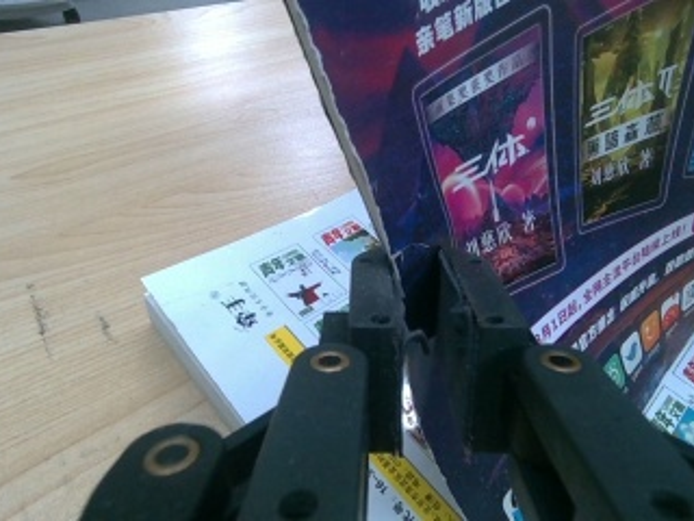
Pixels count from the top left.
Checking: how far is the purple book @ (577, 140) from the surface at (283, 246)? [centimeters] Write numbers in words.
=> thirteen centimetres
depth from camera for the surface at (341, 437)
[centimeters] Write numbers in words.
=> six centimetres
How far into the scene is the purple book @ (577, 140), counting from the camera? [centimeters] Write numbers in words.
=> twelve centimetres
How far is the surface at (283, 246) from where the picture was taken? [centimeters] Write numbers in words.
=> twenty-one centimetres
